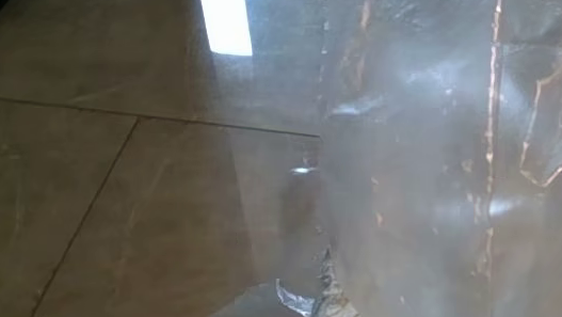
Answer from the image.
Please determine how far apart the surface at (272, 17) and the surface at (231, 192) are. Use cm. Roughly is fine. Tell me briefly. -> The surface at (272, 17) and the surface at (231, 192) are 42 centimeters apart.
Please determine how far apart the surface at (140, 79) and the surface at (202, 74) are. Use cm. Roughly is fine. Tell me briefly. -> The surface at (140, 79) and the surface at (202, 74) are 10 centimeters apart.
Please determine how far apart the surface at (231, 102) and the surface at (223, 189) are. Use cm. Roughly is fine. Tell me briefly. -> The surface at (231, 102) and the surface at (223, 189) are 18 centimeters apart.
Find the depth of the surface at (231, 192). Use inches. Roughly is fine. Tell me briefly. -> The surface at (231, 192) sits 40 inches from the camera.
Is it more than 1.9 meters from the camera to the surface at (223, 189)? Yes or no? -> no
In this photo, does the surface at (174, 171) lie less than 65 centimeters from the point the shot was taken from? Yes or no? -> no
